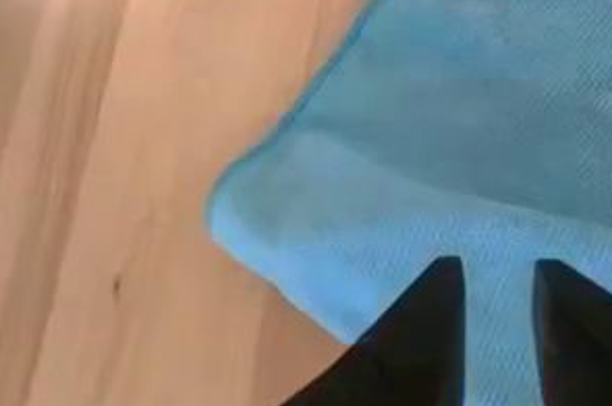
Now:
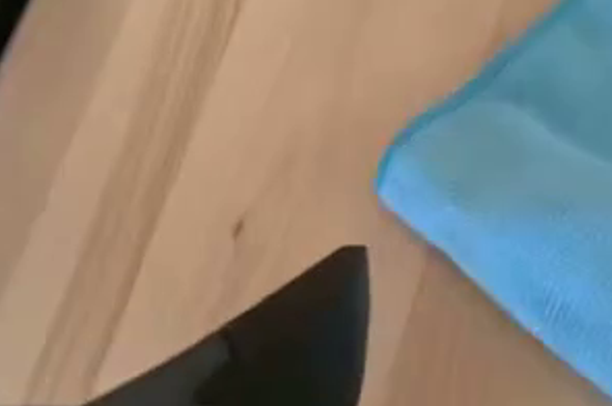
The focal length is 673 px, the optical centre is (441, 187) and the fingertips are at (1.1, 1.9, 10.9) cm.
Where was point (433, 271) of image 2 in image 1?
[271, 305]
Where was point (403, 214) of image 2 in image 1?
[231, 253]
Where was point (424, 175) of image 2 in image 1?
[240, 213]
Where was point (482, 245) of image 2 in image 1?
[293, 270]
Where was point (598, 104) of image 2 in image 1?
[389, 118]
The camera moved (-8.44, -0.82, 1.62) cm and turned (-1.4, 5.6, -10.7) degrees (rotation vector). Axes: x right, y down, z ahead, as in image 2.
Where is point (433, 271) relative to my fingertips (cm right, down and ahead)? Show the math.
In image 1: (271, 305)
Lens distortion: small
Without the rotation = (271, 305) rotated by (1.4, -5.6, 10.7) degrees = (182, 251)
Parallax in x = 182 - 433 = -251 px
Pixels from centre = 182 - 441 = -259 px
Depth = (focal length * move right - pixels from centre * move ahead) / parallax = (673 * (-8.44) - (-259) * 1.62) / (-251) = (-5680.12 - (-419.58)) / (-251) = -5260.54 / (-251) = 21.0 cm
Right of the camera = (x - centre x) * depth / focal length = (433 - 441) * 21.0 / 673 = -0.2 cm
Down from the camera = (y - centre y) * depth / focal length = (271 - 187) * 21.0 / 673 = 2.6 cm
From the fingertips = (right, down, depth) - fingertips = (-0.2, 2.6, 21.0) - (1.1, 1.9, 10.9) = (-1.3, 0.7, 10.1) cm
Would closing now pinch that exact spot? no
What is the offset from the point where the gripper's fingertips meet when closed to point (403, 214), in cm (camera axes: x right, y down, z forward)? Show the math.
In image 1: (231, 253)
Lens distortion: small
Without the rotation = (231, 253) rotated by (1.4, -5.6, 10.7) degrees = (150, 191)
Parallax in x = 150 - 403 = -253 px
Pixels from centre = 150 - 441 = -291 px
Depth = (focal length * move right - pixels from centre * move ahead) / parallax = (673 * (-8.44) - (-291) * 1.62) / (-253) = (-5680.12 - (-471.42)) / (-253) = -5208.7 / (-253) = 20.6 cm
Right of the camera = (x - centre x) * depth / focal length = (403 - 441) * 20.6 / 673 = -1.2 cm
Down from the camera = (y - centre y) * depth / focal length = (214 - 187) * 20.6 / 673 = 0.8 cm
From the fingertips = (right, down, depth) - fingertips = (-1.2, 0.8, 20.6) - (1.1, 1.9, 10.9) = (-2.3, -1.1, 9.7) cm
Would closing now pinch that exact spot? no
